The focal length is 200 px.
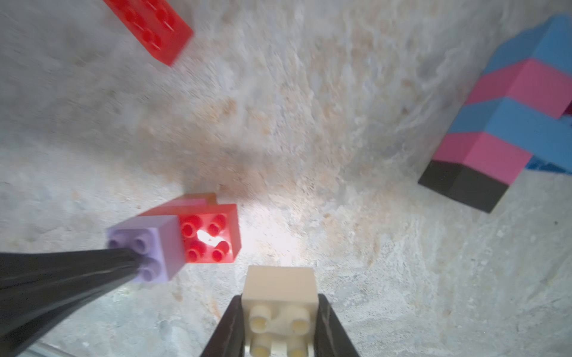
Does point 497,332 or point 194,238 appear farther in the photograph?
point 497,332

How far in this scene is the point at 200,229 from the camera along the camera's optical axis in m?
0.12

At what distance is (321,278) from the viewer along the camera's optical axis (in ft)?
0.61

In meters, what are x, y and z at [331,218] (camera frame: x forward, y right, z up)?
(0.172, 0.046, -0.024)

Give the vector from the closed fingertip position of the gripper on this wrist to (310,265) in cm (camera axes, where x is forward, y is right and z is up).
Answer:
(8.8, 3.0, -1.4)

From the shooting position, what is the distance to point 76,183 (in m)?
0.19

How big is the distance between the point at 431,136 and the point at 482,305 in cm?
14.6

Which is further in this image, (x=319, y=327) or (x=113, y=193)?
(x=113, y=193)

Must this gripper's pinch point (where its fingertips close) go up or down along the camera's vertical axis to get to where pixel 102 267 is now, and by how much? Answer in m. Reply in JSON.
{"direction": "up", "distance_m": 0.017}

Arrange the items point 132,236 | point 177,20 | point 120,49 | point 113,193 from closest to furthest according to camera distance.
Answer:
point 132,236 < point 177,20 < point 120,49 < point 113,193

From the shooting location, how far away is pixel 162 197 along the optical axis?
0.610 feet

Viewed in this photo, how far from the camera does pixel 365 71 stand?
5.71 inches

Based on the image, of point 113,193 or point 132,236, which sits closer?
point 132,236

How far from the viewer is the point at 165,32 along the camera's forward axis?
138 mm

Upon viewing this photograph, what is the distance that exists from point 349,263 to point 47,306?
0.19 meters

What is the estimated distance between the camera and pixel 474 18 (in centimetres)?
13.1

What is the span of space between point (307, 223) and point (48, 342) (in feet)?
1.15

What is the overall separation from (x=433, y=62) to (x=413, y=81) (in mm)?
16

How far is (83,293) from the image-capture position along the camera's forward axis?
87mm

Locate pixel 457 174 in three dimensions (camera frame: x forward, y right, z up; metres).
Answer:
(0.125, 0.112, 0.009)

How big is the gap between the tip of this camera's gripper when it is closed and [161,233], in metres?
0.07

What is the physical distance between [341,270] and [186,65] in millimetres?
207

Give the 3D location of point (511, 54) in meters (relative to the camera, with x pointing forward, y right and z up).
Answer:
(0.121, 0.140, 0.075)

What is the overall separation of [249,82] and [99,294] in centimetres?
15.0

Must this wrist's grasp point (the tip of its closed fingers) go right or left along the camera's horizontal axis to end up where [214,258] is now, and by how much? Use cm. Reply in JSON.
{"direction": "left", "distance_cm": 4.0}

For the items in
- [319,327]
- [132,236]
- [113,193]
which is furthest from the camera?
[113,193]

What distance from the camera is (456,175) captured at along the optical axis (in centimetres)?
12.5
